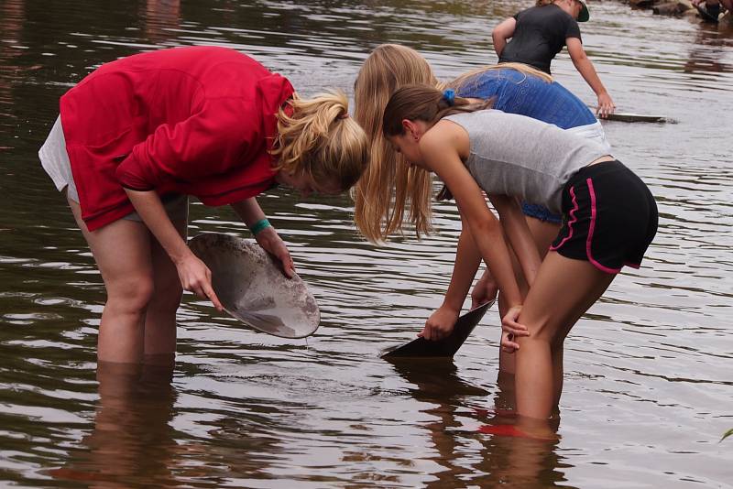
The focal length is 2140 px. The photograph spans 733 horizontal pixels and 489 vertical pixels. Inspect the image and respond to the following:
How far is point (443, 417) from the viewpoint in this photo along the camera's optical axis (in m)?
8.52

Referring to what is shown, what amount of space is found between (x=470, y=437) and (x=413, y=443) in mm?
287

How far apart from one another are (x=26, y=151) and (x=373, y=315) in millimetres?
5437

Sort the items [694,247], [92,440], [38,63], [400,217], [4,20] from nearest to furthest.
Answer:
[92,440]
[400,217]
[694,247]
[38,63]
[4,20]

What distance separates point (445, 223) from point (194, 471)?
7767 mm

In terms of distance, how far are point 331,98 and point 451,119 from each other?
50 cm

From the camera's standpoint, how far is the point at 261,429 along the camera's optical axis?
7872mm

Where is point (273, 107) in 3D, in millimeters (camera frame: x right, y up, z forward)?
(-329, 485, 7573)

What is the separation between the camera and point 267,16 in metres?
36.9

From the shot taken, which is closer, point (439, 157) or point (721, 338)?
point (439, 157)

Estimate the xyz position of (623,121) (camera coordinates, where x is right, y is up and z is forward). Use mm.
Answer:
(2654, 1272, 22106)

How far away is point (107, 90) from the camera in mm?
7789

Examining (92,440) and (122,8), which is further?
(122,8)

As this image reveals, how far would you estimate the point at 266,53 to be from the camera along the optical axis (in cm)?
2716

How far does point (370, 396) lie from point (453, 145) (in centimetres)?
149

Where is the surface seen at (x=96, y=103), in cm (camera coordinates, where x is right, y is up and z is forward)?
(-98, 52, 780)

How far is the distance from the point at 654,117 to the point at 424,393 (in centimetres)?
1364

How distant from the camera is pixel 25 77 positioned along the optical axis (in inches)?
832

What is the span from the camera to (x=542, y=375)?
8.05 metres

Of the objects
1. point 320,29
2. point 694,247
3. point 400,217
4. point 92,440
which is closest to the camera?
point 92,440

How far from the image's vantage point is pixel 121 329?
8255 millimetres

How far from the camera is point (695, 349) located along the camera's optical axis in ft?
33.5

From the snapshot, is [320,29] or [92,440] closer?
[92,440]
